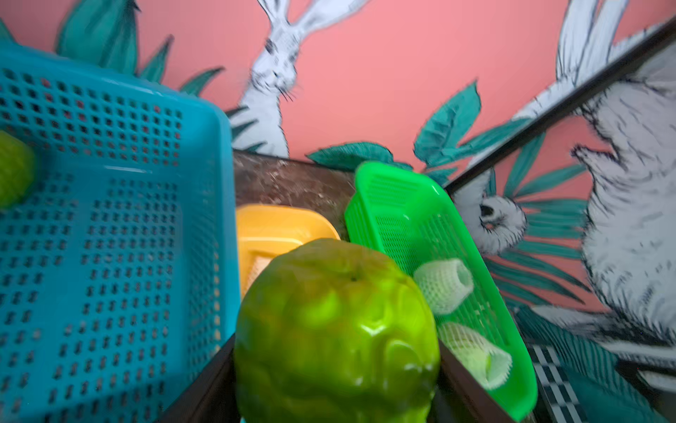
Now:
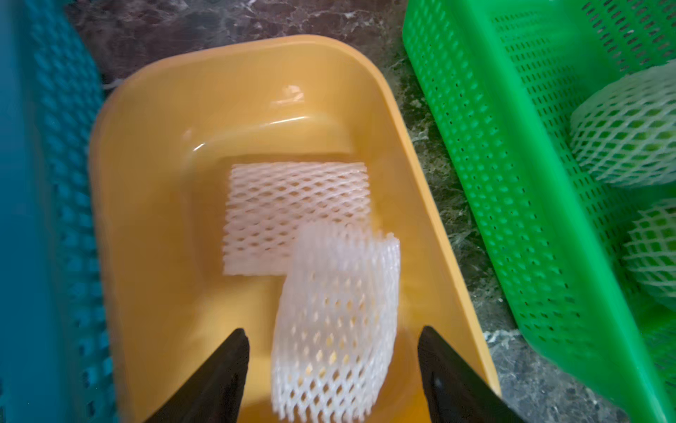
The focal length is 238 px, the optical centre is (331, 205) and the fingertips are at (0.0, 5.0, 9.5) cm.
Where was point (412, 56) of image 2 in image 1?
[348, 225]
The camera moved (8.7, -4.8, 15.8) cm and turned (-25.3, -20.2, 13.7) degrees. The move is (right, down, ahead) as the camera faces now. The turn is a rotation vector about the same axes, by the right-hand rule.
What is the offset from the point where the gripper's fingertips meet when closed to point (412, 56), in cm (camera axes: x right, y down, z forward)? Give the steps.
Match in image 1: (348, 225)
Lens distortion: small, but non-square pixels can throw off triangulation
Depth by eye ~ 20.5 cm
Right of the camera ~ 7.0 cm
Down from the camera ~ -12.0 cm
Offset = (right, down, depth) - fingertips = (7.0, -12.0, 20.5) - (0.0, 5.0, 9.5) = (7.0, -17.0, 11.0) cm
Between the fingers? no
